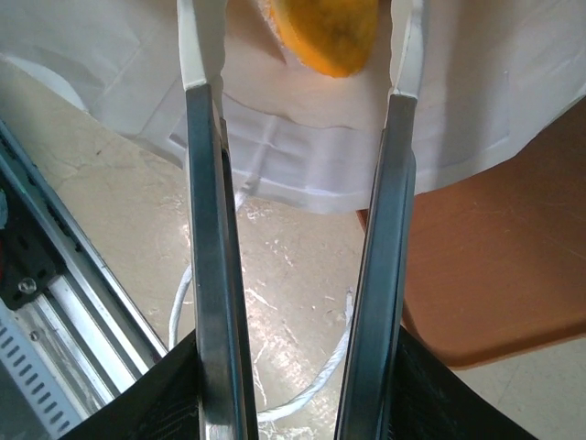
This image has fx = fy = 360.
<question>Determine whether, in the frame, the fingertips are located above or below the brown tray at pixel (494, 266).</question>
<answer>below</answer>
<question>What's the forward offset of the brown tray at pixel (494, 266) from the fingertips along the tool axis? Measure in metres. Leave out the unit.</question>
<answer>0.150</answer>
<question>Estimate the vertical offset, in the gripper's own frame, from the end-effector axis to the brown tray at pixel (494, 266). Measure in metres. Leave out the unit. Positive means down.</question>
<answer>0.081</answer>
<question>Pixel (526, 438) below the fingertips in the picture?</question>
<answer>yes</answer>
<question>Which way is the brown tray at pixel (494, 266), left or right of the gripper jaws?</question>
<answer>right</answer>
